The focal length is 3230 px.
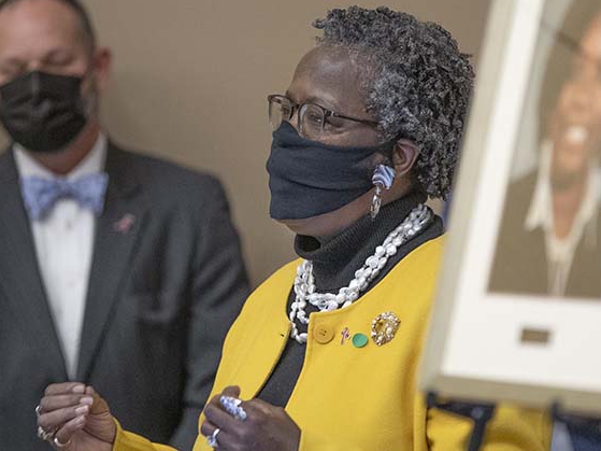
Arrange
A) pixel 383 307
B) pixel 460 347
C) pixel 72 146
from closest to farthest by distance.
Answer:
pixel 460 347 → pixel 383 307 → pixel 72 146

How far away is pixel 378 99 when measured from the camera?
4846 millimetres

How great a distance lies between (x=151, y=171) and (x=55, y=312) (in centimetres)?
55

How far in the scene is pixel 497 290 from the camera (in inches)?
119

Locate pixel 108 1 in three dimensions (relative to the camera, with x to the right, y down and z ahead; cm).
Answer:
(-56, -65, 943)

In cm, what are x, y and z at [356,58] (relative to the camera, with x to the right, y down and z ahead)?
(8, -25, 487)

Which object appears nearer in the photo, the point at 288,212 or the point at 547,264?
the point at 547,264

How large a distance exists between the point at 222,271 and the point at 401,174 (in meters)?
3.46

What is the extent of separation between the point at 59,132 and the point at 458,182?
542cm

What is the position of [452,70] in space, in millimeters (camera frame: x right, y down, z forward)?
(233, -237, 4958)

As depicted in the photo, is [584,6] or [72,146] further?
[72,146]

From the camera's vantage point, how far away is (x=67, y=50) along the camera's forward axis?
8.62m

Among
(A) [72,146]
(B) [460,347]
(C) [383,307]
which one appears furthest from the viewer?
(A) [72,146]

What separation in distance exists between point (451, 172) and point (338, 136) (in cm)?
24

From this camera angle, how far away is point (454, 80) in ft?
16.3

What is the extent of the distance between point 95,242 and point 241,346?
3279mm

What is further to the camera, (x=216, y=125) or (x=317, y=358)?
(x=216, y=125)

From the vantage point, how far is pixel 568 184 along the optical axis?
3.01 m

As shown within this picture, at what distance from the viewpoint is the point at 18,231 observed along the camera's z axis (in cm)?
840

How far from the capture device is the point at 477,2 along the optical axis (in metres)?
8.97

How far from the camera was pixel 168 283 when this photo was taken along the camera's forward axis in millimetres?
8276

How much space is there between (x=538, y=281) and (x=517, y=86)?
0.21m

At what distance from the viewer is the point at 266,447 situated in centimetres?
401
